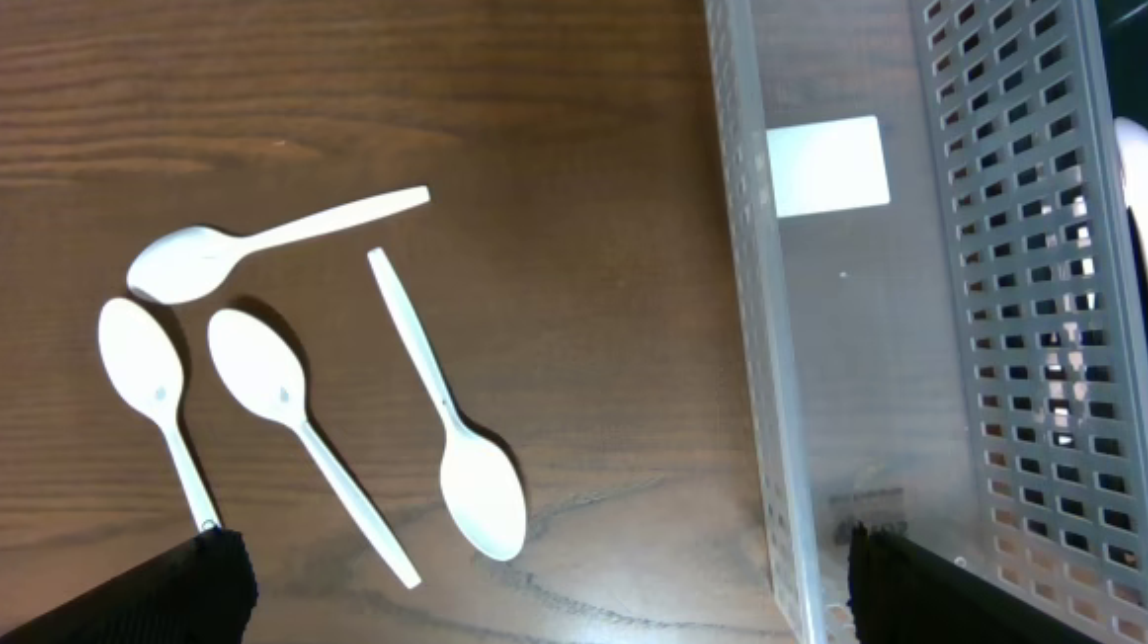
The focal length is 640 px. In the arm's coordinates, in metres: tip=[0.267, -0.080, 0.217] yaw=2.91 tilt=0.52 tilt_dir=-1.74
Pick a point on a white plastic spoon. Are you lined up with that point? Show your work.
White plastic spoon: pixel (1141, 157)
Going straight down, the gripper lands at: (556, 435)
Offset right in the picture: about 0.279 m
Offset up in the picture: about 0.137 m
Picture right, in the arm's axes = (cos(yaw), sin(yaw)) = (cos(2.91), sin(2.91)) = (-0.973, 0.230)
Picture up, in the arm's axes = (-sin(yaw), cos(yaw)) = (-0.230, -0.973)
Move = offset right * picture right + offset up * picture up = 0.279 * (-0.973, 0.230) + 0.137 * (-0.230, -0.973) = (-0.303, -0.069) m
Goal = tip + move = (0.267, -0.080) + (-0.303, -0.069) = (-0.036, -0.149) m
Distance to move = sqrt((-0.303)^2 + (-0.069)^2) = 0.311 m
Lined up (within 0.02 m)? 0.311 >= 0.02, so no
